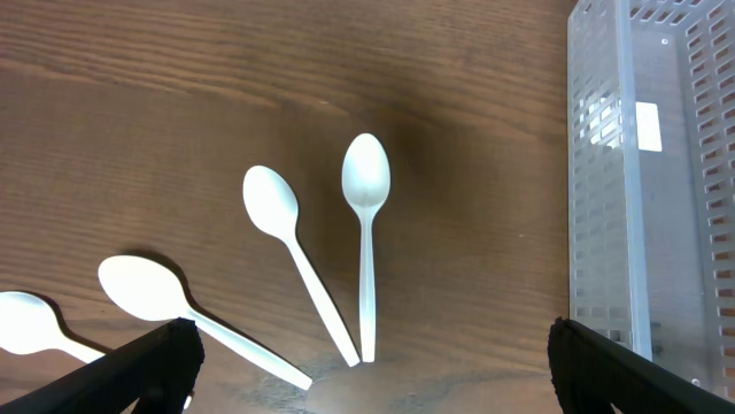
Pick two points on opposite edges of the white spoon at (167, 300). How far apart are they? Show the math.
Real size ≈ 14.5 cm
Edge pixels: (100, 267), (279, 356)
Size in the image = √((279 - 100)² + (356 - 267)²) = 200 px
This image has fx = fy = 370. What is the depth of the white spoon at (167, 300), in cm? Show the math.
Depth = focal length · real size / size in the image = 370 · 14.5 / 200 = 26.8 cm
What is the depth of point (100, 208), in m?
0.284
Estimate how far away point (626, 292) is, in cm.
20.4
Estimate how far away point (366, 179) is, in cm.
28.6
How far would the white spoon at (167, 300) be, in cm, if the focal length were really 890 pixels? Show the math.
Depth = focal length · real size / size in the image = 890 · 14.5 / 200 = 64.5 cm
